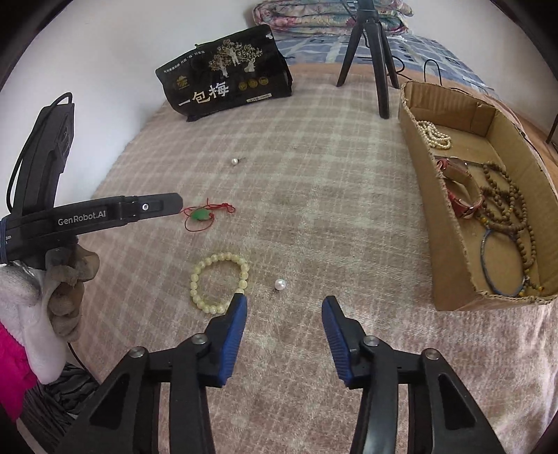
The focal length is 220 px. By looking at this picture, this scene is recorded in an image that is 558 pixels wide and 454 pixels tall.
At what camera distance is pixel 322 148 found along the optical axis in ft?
0.757

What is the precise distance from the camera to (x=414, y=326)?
0.130 meters

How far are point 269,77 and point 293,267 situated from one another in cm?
31.6

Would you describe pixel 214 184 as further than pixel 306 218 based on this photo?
Yes

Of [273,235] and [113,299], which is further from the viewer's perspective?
[113,299]

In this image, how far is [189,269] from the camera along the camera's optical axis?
0.201 metres

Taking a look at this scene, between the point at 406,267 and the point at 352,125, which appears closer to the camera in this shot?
the point at 406,267

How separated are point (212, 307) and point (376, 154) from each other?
0.754 ft

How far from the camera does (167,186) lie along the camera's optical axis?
27.3 cm

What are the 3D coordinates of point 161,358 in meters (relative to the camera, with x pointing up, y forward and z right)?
(-0.045, 0.065, -0.046)

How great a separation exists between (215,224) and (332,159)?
0.146m

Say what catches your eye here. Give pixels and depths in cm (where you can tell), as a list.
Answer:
- cardboard box [450,244]: 10.3 cm
- loose pearl [280,284]: 16.8 cm
- cream bead bracelet [219,281]

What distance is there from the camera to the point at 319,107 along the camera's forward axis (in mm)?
277

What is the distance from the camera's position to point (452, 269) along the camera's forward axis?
0.101 m

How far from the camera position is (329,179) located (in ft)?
0.678

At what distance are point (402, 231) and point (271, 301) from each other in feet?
0.412

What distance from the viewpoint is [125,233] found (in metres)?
0.257

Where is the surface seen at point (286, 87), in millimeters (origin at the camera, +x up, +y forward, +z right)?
(267, 300, 10)
